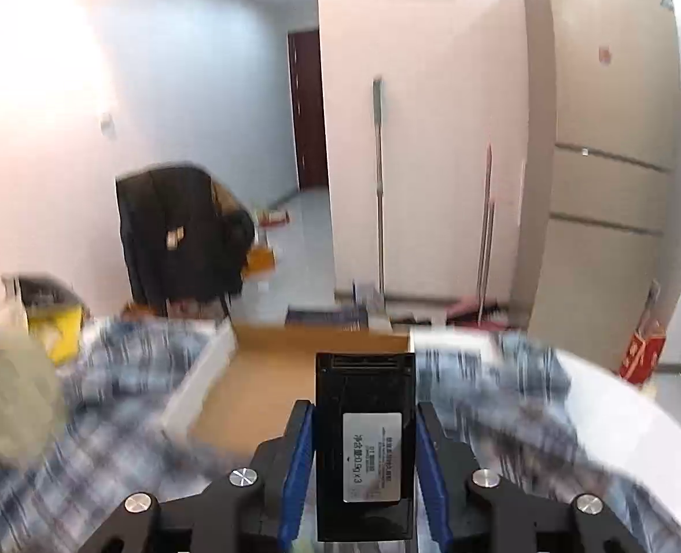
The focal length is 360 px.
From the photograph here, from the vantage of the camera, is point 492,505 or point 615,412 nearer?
point 492,505

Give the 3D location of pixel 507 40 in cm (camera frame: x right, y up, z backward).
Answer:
(71.2, 108.7, -120.2)

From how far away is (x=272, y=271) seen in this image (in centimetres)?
246.6

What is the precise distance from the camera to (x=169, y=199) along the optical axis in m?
1.43

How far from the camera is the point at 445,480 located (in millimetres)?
74

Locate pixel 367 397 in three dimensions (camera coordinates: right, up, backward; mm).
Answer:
(9, -39, -111)

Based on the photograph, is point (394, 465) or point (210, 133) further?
point (210, 133)

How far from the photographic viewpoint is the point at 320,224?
331.7 centimetres

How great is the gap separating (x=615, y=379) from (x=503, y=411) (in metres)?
0.21

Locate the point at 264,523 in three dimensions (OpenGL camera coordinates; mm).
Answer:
(-18, -53, -62)

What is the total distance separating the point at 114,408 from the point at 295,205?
12.329 ft

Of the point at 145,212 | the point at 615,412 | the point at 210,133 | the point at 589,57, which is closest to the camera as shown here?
the point at 615,412

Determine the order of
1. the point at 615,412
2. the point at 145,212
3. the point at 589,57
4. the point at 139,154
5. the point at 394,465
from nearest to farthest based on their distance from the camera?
the point at 394,465 < the point at 615,412 < the point at 589,57 < the point at 145,212 < the point at 139,154

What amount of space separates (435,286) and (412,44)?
1.23 m

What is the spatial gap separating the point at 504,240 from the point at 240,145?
259.7 centimetres

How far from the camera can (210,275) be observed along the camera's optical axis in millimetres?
1549

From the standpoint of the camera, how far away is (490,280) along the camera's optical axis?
1.70 m

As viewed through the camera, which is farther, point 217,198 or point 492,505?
point 217,198

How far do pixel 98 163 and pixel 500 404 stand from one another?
2208 millimetres

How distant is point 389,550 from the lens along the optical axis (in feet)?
0.66

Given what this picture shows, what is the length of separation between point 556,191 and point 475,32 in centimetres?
84.2

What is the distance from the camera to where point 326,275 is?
7.690ft

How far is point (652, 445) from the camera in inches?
9.87
